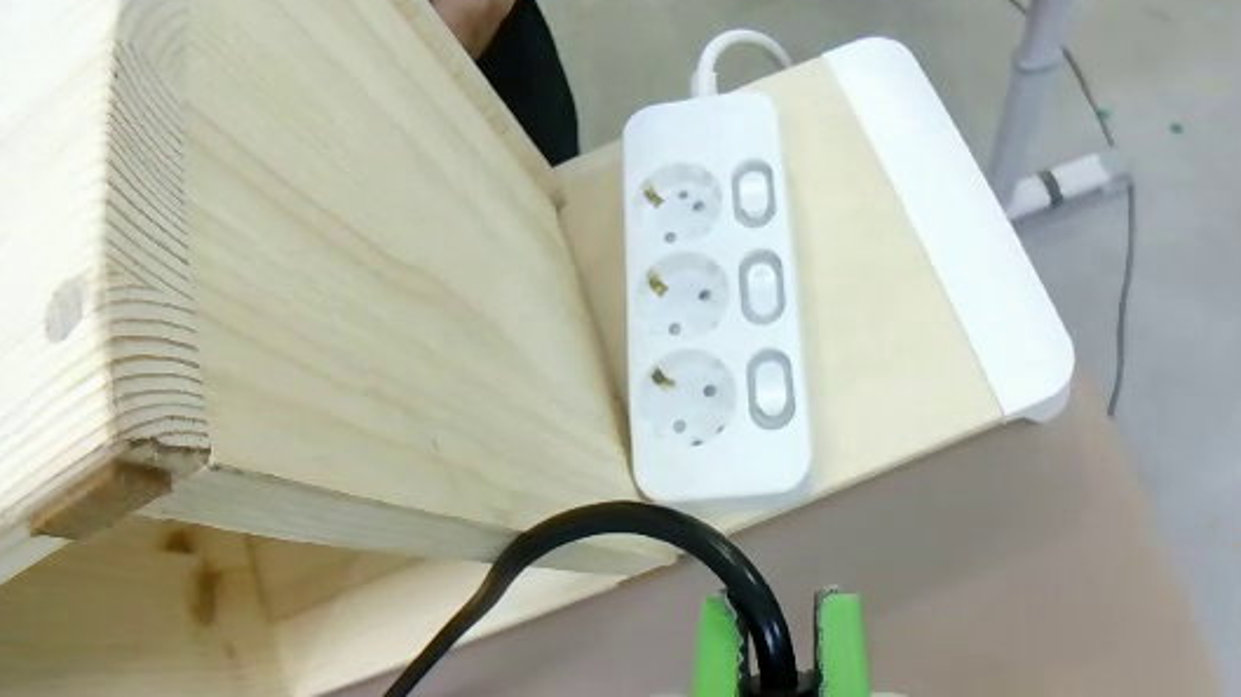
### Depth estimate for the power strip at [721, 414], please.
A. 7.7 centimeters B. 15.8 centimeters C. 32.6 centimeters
C. 32.6 centimeters

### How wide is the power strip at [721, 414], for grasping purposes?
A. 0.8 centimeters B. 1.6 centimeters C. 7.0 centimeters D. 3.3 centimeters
C. 7.0 centimeters

